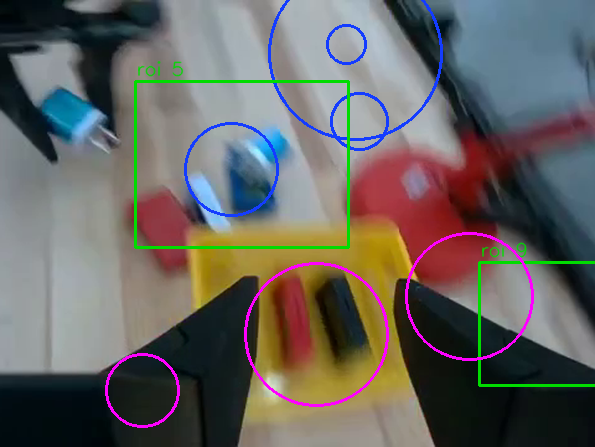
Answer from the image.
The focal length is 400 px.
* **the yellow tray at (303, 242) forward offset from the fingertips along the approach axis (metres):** 0.166
